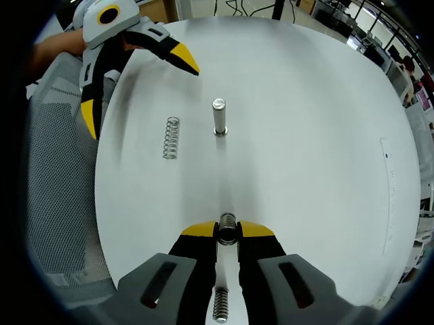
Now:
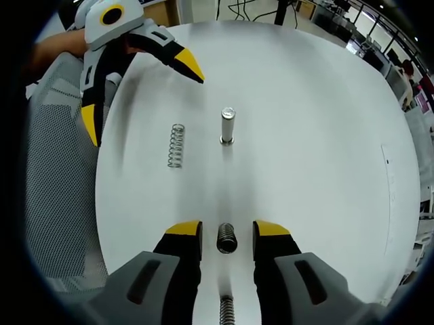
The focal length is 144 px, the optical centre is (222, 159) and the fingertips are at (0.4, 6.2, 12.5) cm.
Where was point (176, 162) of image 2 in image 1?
[171, 154]
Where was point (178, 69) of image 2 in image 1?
[174, 63]
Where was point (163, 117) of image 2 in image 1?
[159, 110]
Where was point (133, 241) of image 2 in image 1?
[132, 234]
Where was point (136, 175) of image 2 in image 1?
[134, 167]
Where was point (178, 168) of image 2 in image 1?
[173, 159]
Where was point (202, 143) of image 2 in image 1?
[196, 134]
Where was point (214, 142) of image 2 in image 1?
[208, 133]
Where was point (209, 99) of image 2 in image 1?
[205, 92]
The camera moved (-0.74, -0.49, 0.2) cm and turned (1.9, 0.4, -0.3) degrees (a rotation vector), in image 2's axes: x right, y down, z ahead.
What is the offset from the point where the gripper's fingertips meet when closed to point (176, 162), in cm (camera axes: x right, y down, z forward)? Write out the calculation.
Match in image 1: (171, 154)
Lens distortion: small
Corrected for the turn = (171, 154) rotated by (-1.9, -0.4, 0.3) degrees = (170, 159)
Parallax in x = 170 - 176 = -6 px, too small to triangulate
Depth ≈ 16.3 cm
Right of the camera ≈ -5.5 cm
Down from the camera ≈ 0.4 cm
Offset = (right, down, depth) - fingertips = (-5.5, 0.4, 16.3) - (0.4, 6.2, 12.5) = (-5.9, -5.8, 3.8) cm
Is that point where the fingertips would close? no
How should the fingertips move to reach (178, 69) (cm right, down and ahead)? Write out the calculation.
Match in image 1: (174, 63)
Lens distortion: too large to triangulate
Depth ≈ 14.2 cm
Right of the camera ≈ -5.3 cm
Down from the camera ≈ -10.8 cm
Offset = (right, down, depth) - fingertips = (-5.3, -10.8, 14.2) - (0.4, 6.2, 12.5) = (-5.7, -17.0, 1.7) cm
Is that point where the fingertips would close? no
